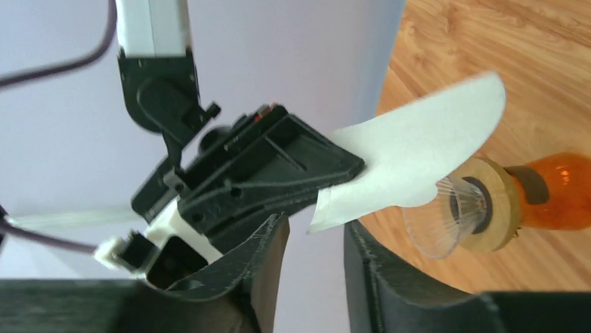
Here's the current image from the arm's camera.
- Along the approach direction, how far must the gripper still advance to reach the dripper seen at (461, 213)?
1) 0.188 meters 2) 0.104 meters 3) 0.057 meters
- 2
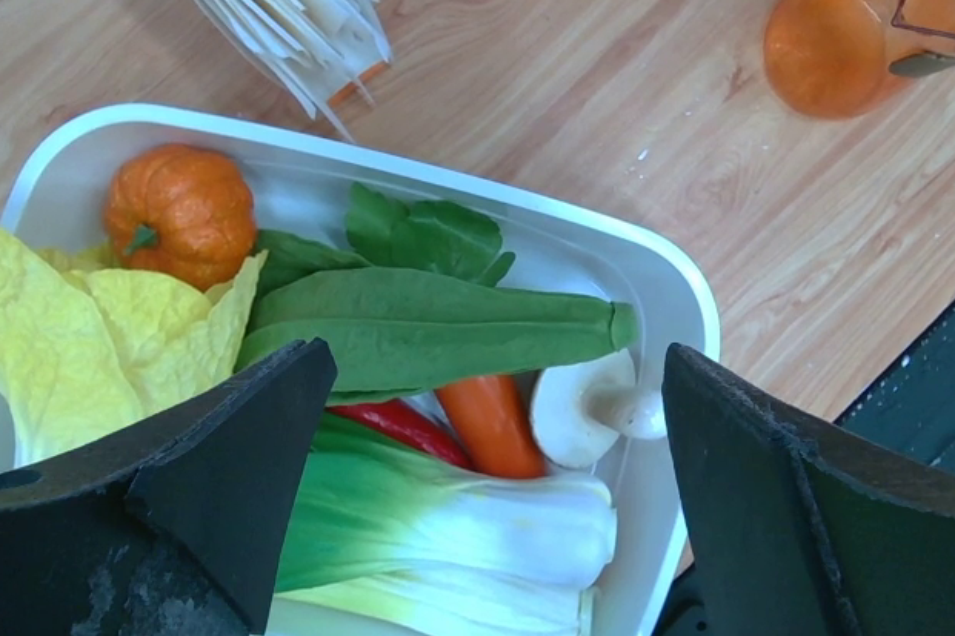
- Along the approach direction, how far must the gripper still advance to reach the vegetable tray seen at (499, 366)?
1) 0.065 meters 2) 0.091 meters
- 2
